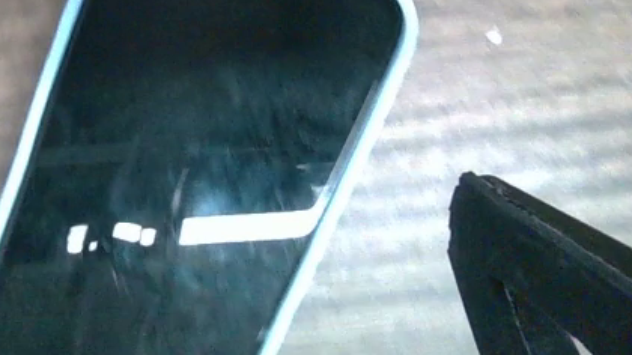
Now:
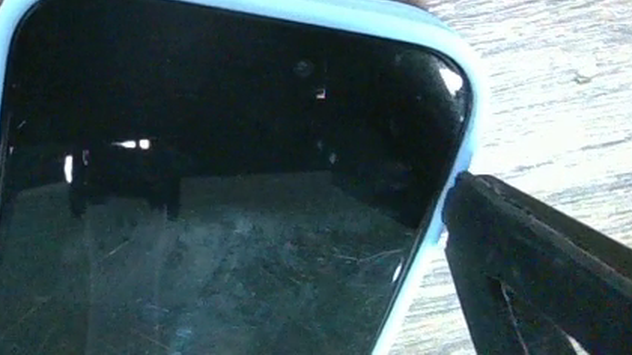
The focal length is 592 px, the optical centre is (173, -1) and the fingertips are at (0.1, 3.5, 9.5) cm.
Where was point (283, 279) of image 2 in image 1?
[260, 152]
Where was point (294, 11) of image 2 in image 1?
out of view
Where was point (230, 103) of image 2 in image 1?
[245, 0]
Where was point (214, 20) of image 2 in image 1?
out of view
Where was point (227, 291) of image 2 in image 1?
[222, 152]
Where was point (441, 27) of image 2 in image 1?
out of view
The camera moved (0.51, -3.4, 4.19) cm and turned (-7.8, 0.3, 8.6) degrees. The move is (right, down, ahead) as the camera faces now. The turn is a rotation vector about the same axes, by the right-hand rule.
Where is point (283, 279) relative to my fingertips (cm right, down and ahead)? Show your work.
Match in image 1: (260, 152)
Lens distortion: small
With the camera's turn undone = (260, 152) rotated by (7.8, -0.3, -8.6) degrees = (270, 55)
Parallax in y = 55 - 279 = -224 px
Pixels from centre = 55 - (-1) = 56 px
Depth = (focal length * move down - pixels from centre * move ahead) / parallax = (592 * (-3.4) - 56 * 4.19) / (-224) = (-2012.8 - 234.64) / (-224) = -2247.44 / (-224) = 10.0 cm
Right of the camera = (x - centre x) * depth / focal length = (283 - 173) * 10.0 / 592 = 1.9 cm
Down from the camera = (y - centre y) * depth / focal length = (279 - (-1)) * 10.0 / 592 = 4.7 cm
From the fingertips = (right, down, depth) - fingertips = (1.9, 4.7, 10.0) - (0.1, 3.5, 9.5) = (1.8, 1.2, 0.5) cm
Is that point where the fingertips would close? maybe
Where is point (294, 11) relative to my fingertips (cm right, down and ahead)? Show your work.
Match in image 1: out of view, so can't triangulate
Depth by eye ≈ 8.3 cm
Right of the camera = (x - centre x) * depth / focal length = (294 - 173) * 8.3 / 592 = 1.7 cm
Down from the camera = (y - centre y) * depth / focal length = (11 - (-1)) * 8.3 / 592 = 0.2 cm
From the fingertips = (right, down, depth) - fingertips = (1.7, 0.2, 8.3) - (0.1, 3.5, 9.5) = (1.6, -3.3, -1.2) cm
Is that point where the fingertips would close? no
